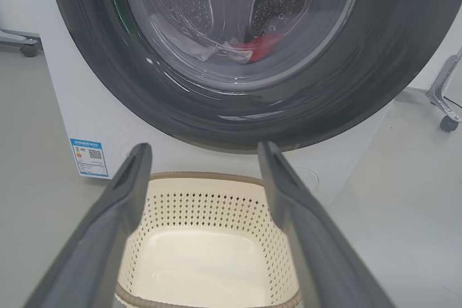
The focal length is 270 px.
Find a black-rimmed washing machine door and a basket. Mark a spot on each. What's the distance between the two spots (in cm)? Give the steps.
Black-rimmed washing machine door: at (401, 46), depth ≈ 28.2 cm
Basket: at (207, 208), depth ≈ 47.3 cm
Difference across the image ≈ 30.5 cm
Depth difference = 47.3 − 28.2 = 19.1 cm
Straight-line distance = √(difference across the image² + depth difference²) = √(30.5² + 19.1²) = 36.0 cm
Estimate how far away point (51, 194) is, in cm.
54.2
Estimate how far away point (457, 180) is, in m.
0.715
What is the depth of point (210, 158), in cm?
48.0
